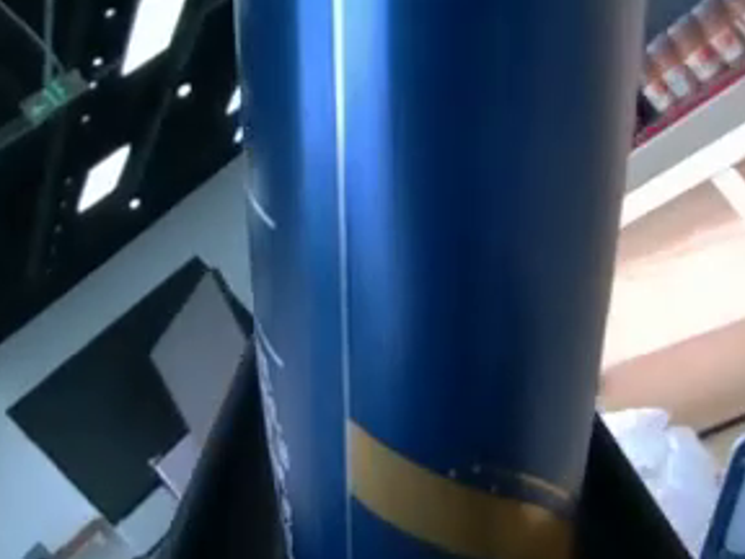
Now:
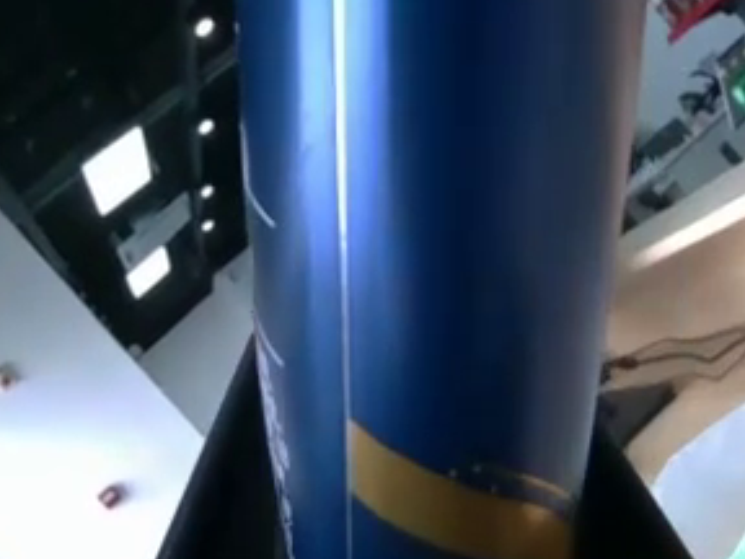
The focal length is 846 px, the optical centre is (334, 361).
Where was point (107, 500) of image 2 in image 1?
out of view
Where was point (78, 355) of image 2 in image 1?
out of view
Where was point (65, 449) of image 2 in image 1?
out of view
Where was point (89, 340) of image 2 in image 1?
out of view
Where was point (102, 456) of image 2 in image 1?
out of view
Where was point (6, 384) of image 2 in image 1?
out of view
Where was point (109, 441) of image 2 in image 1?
out of view
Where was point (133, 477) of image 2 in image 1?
out of view
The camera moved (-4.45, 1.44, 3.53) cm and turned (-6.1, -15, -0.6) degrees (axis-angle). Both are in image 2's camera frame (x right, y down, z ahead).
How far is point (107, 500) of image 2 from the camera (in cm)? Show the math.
In image 1: out of view, so can't triangulate
Depth by eye ≈ 289.1 cm
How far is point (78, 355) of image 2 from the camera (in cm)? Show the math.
In image 1: out of view, so can't triangulate
Depth by eye ≈ 301.9 cm
